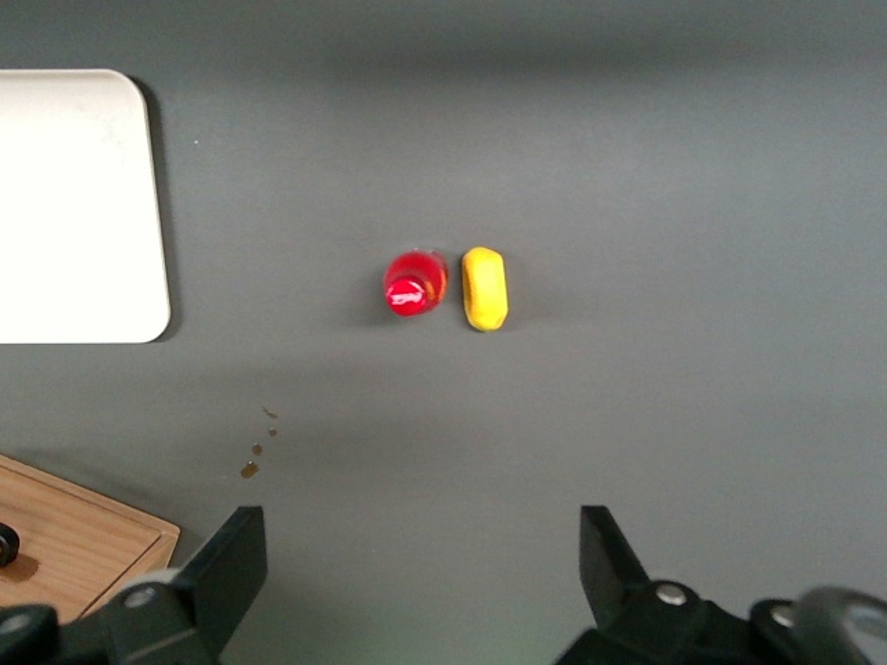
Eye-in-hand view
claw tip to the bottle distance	0.23 m
